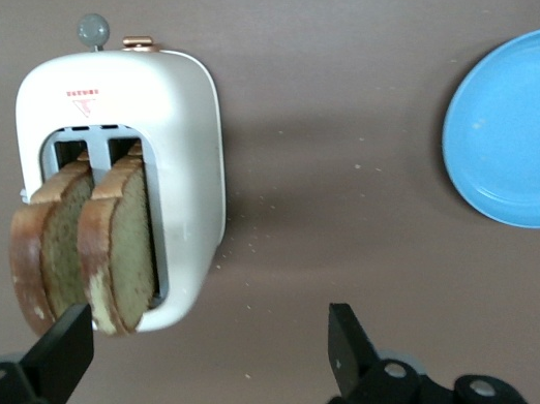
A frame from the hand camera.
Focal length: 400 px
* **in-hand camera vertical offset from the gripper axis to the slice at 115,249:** 0.2 cm up.
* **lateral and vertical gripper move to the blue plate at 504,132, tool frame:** 28.2 cm to the right, then 6.9 cm up.
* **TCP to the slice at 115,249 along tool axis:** 7.6 cm.
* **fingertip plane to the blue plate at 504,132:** 24.7 cm.
